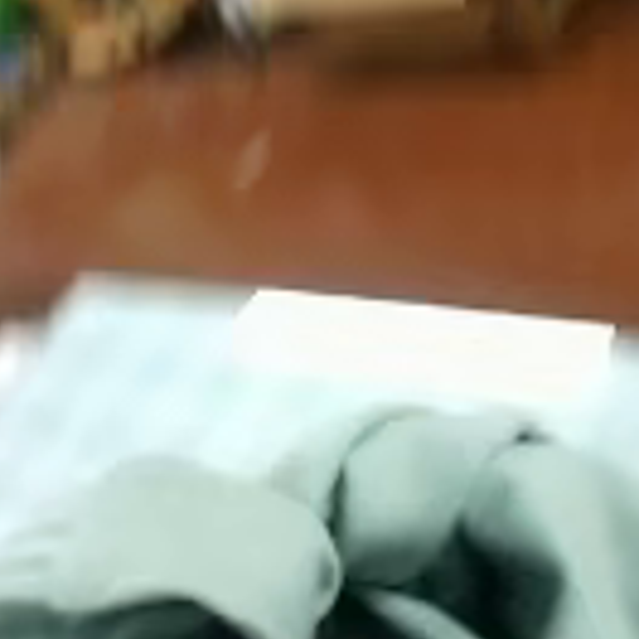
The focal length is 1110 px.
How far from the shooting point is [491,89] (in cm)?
89.3

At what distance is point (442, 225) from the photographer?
0.819 meters

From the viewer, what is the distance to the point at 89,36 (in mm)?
1217

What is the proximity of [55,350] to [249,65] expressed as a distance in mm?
344

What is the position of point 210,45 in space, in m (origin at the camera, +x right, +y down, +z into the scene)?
(-0.108, -0.270, 1.121)

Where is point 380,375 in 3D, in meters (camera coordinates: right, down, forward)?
(0.040, 0.037, 0.741)

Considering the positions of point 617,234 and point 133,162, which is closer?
point 617,234

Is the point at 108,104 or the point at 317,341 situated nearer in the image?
the point at 317,341

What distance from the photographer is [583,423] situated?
2.119 feet

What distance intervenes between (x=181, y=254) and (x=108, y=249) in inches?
3.29

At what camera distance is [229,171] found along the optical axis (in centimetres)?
97.3

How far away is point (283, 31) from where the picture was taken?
1075 mm

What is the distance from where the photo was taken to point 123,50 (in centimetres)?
118.2

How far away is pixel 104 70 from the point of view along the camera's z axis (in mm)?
1184

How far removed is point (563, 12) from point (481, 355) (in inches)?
13.41

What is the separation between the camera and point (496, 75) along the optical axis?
90.1 centimetres

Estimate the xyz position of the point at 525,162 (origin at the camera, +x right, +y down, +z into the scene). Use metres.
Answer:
(0.149, -0.113, 0.823)

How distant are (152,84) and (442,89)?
0.339 meters

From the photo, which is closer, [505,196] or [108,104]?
[505,196]

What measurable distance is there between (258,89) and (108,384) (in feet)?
1.103

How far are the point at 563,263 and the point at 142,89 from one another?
54.3 centimetres
